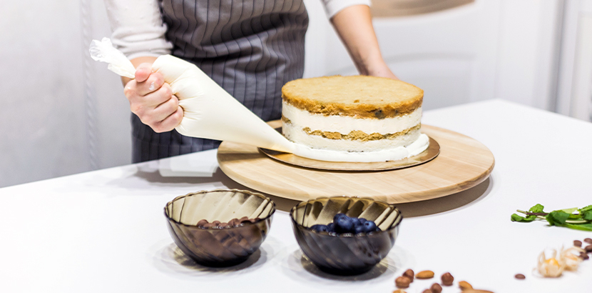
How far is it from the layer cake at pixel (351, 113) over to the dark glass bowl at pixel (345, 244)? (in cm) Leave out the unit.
31.9
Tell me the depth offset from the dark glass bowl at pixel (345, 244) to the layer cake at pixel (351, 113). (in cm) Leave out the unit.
28.2
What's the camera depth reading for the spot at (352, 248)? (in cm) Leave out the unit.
86.3
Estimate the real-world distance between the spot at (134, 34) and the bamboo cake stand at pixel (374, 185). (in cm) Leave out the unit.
47.1
